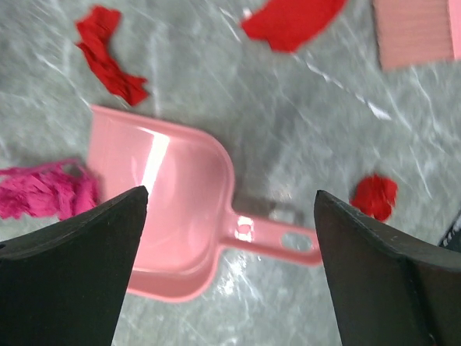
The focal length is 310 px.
Operator: If the gripper visits the pink dustpan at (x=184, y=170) and then comes home, is the outward part of the trip rightward as seen from the wrist camera?
Robot: no
Operator: Which direction in the picture, left or right, would the pink dustpan travel if it were pushed directly away from the gripper?
Robot: left
